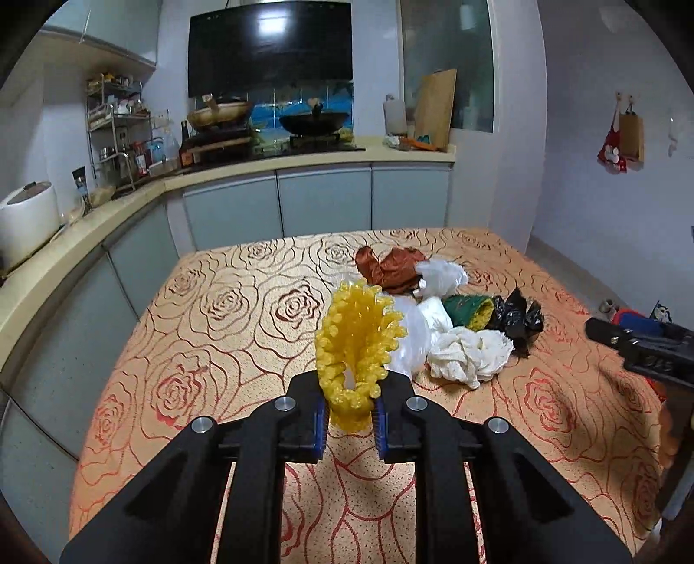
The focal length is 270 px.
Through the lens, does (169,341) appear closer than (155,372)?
No

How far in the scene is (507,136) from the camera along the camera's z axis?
2.350 feet

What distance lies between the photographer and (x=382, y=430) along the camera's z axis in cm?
7.0

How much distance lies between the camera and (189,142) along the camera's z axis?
81.5cm

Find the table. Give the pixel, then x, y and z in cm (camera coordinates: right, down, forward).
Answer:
(207, 329), at (-16.3, 4.8, 28.3)

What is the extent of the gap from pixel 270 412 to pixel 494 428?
0.068 metres

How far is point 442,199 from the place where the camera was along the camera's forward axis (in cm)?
110.2

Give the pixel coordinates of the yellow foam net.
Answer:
(356, 347)

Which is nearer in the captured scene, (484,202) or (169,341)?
(169,341)

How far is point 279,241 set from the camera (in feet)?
1.538

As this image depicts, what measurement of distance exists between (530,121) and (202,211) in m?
1.299

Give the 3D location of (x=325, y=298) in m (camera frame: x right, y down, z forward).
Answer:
(-0.026, 0.012, 0.331)

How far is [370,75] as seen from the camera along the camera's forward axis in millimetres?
1155

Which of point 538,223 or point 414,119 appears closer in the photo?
point 414,119

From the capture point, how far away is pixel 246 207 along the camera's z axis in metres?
0.901

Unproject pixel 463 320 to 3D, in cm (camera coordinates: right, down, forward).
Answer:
(11.3, 3.1, 24.1)

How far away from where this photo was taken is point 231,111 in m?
0.837

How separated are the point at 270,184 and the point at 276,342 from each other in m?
0.775

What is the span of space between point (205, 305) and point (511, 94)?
1095 millimetres
